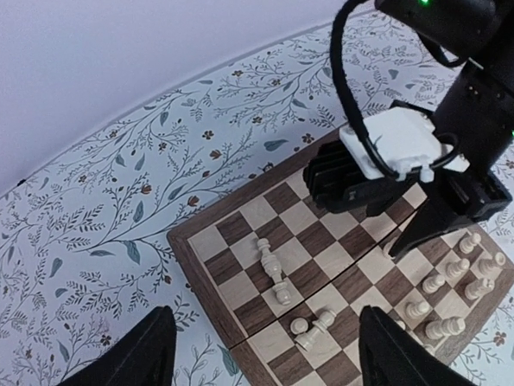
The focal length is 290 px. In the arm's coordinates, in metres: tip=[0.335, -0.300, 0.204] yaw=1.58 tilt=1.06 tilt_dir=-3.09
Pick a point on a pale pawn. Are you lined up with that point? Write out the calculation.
Pale pawn: pixel (457, 268)
Going straight down, the gripper lands at: (283, 343)
Error right in the image ≈ 0.171 m
Error up in the image ≈ 0.048 m
Image right, in the arm's axes = (cos(yaw), sin(yaw)) = (cos(1.58), sin(1.58)) = (-0.009, 1.000)
Image up, in the arm's axes = (-sin(yaw), cos(yaw)) = (-1.000, -0.009)
Move = error right × image right + error up × image up = 0.171 × (-0.009, 1.000) + 0.048 × (-1.000, -0.009) = (-0.050, 0.171) m
Target = tip + move = (0.335, -0.300) + (-0.050, 0.171) = (0.285, -0.129) m
Distance to move = √((-0.050)² + 0.171²) = 0.178 m
Lined up (within 0.02 m)? 0.178 ≥ 0.02, so no
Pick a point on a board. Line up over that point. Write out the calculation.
Board: pixel (336, 268)
Going straight down, the gripper lands at: (283, 343)
Error right in the image ≈ 0.052 m
Error up in the image ≈ 0.069 m
Image right, in the arm's axes = (cos(yaw), sin(yaw)) = (cos(1.58), sin(1.58)) = (-0.009, 1.000)
Image up, in the arm's axes = (-sin(yaw), cos(yaw)) = (-1.000, -0.009)
Move = error right × image right + error up × image up = 0.052 × (-0.009, 1.000) + 0.069 × (-1.000, -0.009) = (-0.069, 0.051) m
Target = tip + move = (0.335, -0.300) + (-0.069, 0.051) = (0.266, -0.249) m
Distance to move = √((-0.069)² + 0.051²) = 0.086 m
Lined up already (within 0.02 m)? 0.086 ≥ 0.02, so no
